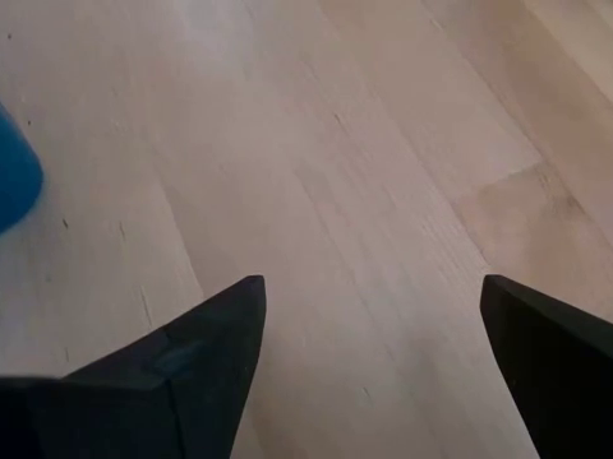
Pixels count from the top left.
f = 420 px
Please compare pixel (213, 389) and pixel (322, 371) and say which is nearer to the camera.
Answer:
Pixel (213, 389), by the look of it.
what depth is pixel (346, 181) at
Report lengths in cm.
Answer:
About 15.6cm.
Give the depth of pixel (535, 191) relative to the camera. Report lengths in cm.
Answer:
Roughly 15.5cm from the viewpoint.
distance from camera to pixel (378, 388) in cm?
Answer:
Roughly 12.7cm from the viewpoint.
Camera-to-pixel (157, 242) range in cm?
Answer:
Somewhere near 14.6cm.
